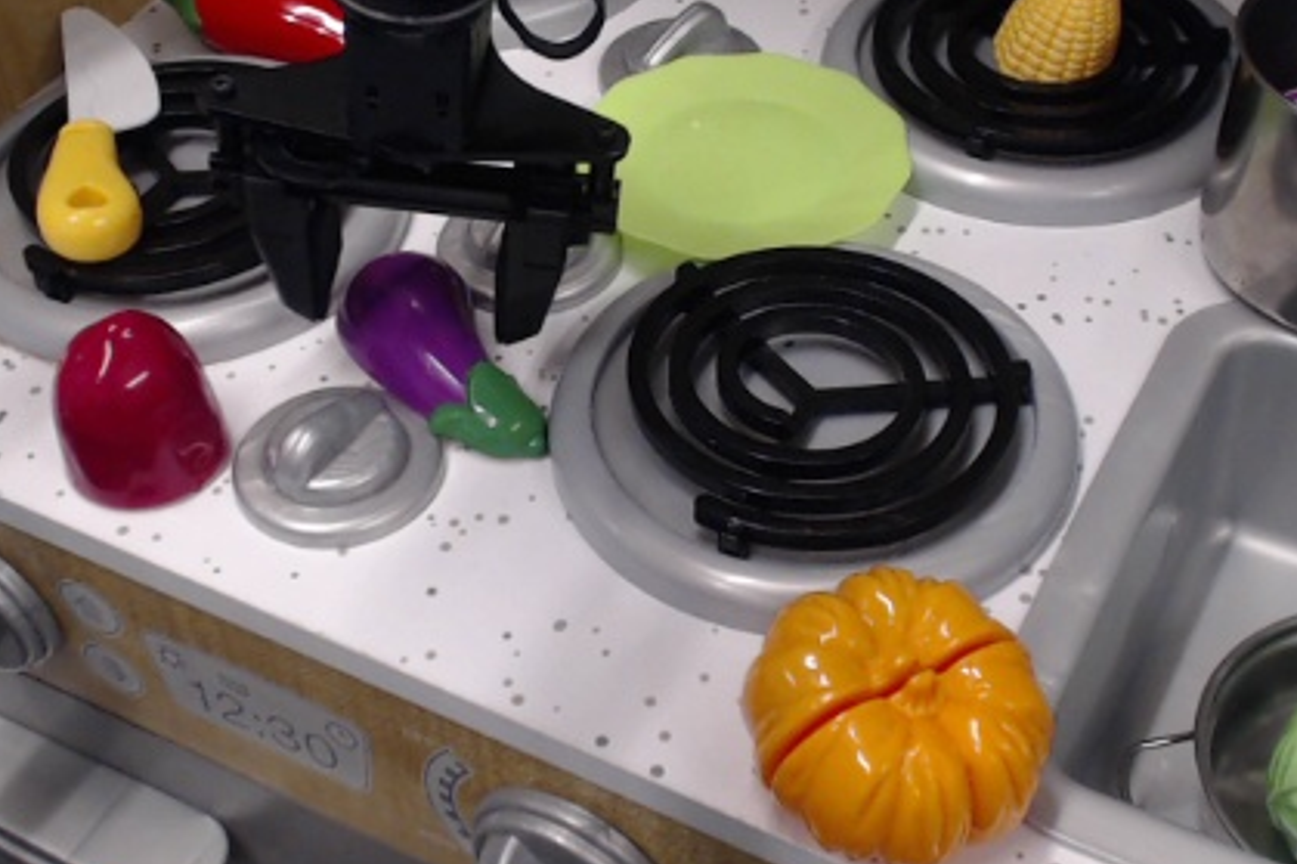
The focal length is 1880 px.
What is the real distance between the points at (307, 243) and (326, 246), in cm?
2.7
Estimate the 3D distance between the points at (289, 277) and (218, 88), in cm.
5.3
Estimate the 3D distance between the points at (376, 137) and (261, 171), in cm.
3.3
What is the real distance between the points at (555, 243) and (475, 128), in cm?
3.4
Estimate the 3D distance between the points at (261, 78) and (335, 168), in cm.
2.8
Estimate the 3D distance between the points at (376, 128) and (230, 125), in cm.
4.0
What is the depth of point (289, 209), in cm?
46.2
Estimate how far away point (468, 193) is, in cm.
46.6
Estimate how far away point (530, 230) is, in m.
0.46
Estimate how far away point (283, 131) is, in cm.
45.1
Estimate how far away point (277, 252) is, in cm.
47.4
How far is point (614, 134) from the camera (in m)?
0.46
